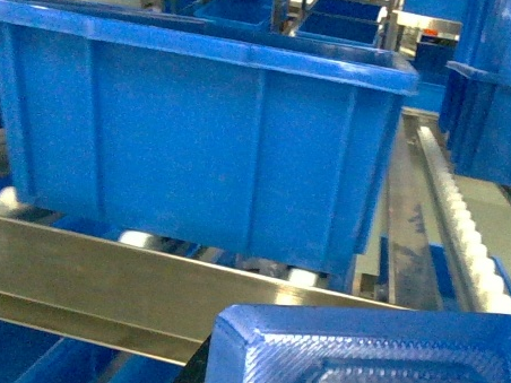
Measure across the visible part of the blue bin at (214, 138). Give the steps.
Real span ≈ 31.1 cm
Edge pixels: (1, 103), (386, 166)
Span in pixels = sqrt((386 - 1)^2 + (166 - 103)^2) = 390 px
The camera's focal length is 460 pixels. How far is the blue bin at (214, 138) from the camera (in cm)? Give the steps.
Distance from the camera = focal length * real span / span in pixels = 460 * 31.1 / 390 = 36.7 cm
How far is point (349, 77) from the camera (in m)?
0.31
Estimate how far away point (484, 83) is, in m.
0.72
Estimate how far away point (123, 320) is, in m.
0.35
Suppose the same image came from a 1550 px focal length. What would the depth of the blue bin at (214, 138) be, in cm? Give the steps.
Distance from the camera = focal length * real span / span in pixels = 1550 * 31.1 / 390 = 123.6 cm
